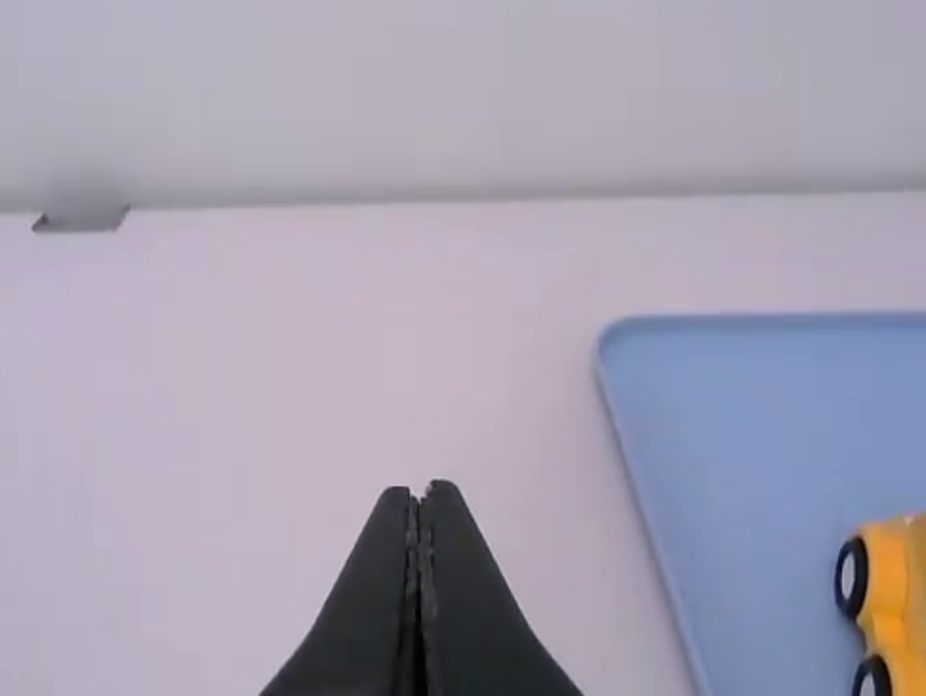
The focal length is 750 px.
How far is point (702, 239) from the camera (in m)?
0.526
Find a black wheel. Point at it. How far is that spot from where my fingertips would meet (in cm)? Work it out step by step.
Where the fingertips would meet: pixel (423, 525), depth ≈ 9.5 cm
Black wheel: pixel (854, 555), depth ≈ 28.1 cm
Forward = object depth - fingertip depth = 28.1 - 9.5 = 18.6 cm
Right of the fingertips ≈ 16.5 cm
Down from the fingertips ≈ 8.1 cm
Total distance = sqrt(forward^2 + right^2 + down^2) = sqrt(18.6^2 + 16.5^2 + 8.1^2) = 26.1 cm
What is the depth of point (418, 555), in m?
0.076
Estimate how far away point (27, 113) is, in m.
0.565
